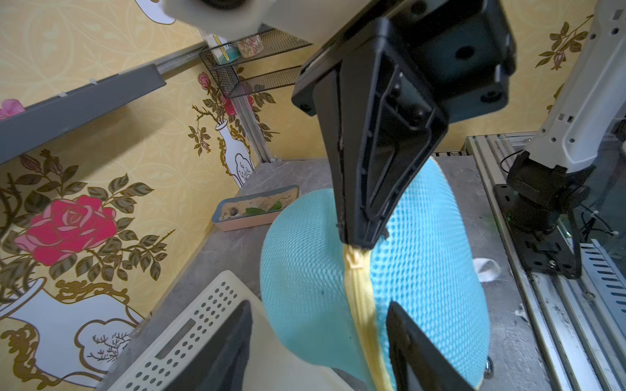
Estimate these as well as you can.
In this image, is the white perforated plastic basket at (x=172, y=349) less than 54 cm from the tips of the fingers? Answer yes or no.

yes

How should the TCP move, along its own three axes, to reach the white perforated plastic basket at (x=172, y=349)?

24.8 cm to the left / 31.8 cm down / 16.0 cm forward

